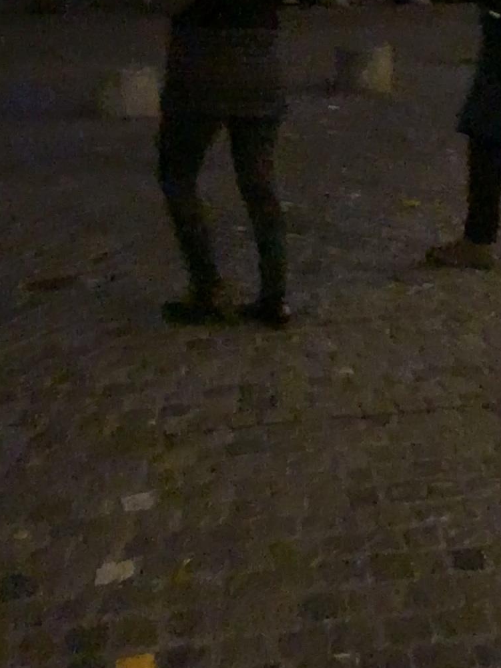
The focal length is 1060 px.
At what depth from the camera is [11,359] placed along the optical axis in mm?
3532

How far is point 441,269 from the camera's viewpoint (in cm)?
408

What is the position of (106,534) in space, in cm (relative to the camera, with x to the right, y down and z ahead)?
(-32, 45, 241)

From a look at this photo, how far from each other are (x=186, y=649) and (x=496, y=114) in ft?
8.00

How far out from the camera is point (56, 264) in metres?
4.60

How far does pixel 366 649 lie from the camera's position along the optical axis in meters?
1.94

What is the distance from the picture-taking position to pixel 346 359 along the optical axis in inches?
130

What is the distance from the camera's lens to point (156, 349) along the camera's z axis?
11.5 ft

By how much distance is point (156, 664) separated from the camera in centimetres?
196

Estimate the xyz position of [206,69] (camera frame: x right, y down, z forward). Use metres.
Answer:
(-0.14, -0.82, 3.26)

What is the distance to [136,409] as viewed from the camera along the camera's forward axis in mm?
3054

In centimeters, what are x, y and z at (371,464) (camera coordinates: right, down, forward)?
(30, 32, 263)

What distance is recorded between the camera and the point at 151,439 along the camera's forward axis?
9.38 ft
